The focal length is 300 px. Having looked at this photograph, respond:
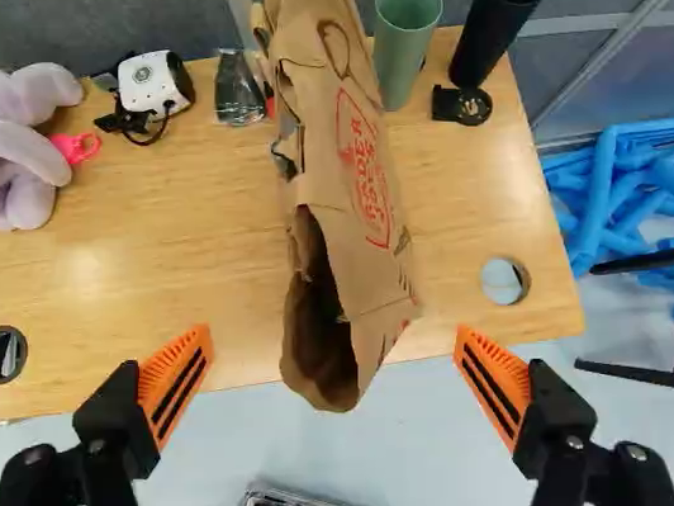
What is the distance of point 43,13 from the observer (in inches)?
19.45

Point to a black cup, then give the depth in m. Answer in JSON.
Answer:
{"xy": [495, 19], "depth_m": 0.434}

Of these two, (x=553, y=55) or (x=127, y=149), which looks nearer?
(x=127, y=149)

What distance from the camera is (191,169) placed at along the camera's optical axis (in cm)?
54.5

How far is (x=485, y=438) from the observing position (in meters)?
1.06

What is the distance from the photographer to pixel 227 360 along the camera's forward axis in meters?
0.47

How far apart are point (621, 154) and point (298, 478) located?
5.491 ft

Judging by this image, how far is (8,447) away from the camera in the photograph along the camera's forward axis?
107.0 centimetres

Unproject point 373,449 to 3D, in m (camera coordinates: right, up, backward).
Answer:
(0.131, -0.711, -1.059)

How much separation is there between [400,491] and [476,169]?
3.607 feet

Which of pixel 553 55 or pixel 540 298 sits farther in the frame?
pixel 553 55

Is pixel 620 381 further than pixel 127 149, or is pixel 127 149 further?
pixel 620 381

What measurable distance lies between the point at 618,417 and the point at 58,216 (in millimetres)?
1744

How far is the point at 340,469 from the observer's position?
1045 mm

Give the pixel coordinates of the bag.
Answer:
(357,166)

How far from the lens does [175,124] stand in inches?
22.26

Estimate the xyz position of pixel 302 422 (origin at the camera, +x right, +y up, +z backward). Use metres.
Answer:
(-0.128, -0.628, -1.089)

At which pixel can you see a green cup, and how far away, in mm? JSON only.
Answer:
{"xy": [407, 38], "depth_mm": 410}

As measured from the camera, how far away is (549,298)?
48.4 cm

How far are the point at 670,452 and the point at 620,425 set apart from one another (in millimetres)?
212
